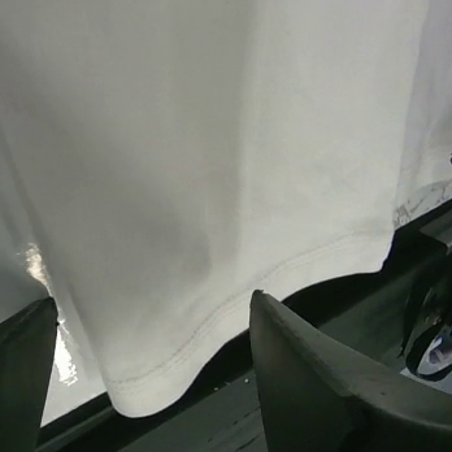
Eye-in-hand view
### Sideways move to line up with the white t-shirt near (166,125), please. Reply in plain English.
Approximately 0.005 m right.

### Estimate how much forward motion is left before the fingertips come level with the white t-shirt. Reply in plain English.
About 0.029 m, forward only.

